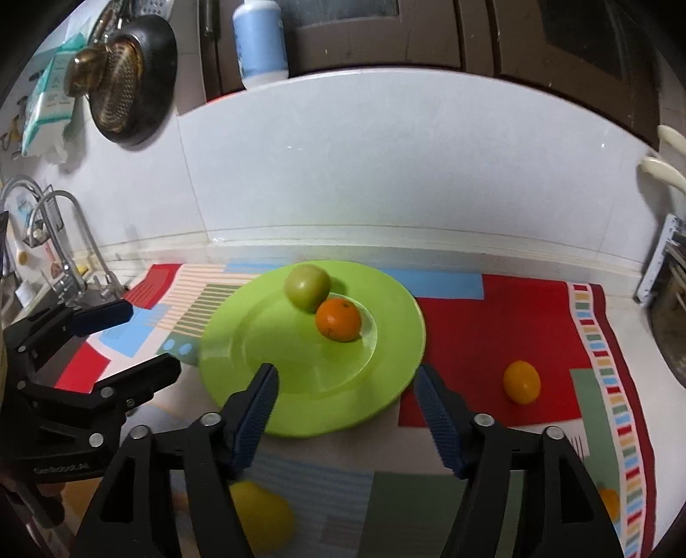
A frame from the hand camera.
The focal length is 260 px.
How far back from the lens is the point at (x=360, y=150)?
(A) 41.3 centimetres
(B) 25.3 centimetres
B
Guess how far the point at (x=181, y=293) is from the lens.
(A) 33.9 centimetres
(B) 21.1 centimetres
A
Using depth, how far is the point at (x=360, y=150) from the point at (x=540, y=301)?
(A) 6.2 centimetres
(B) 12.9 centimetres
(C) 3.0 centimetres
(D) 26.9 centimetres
D
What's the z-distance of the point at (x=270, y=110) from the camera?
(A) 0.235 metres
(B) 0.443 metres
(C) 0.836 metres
A
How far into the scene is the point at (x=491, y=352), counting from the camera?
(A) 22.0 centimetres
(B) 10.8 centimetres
A
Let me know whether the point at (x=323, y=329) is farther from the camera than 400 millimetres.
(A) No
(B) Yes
A
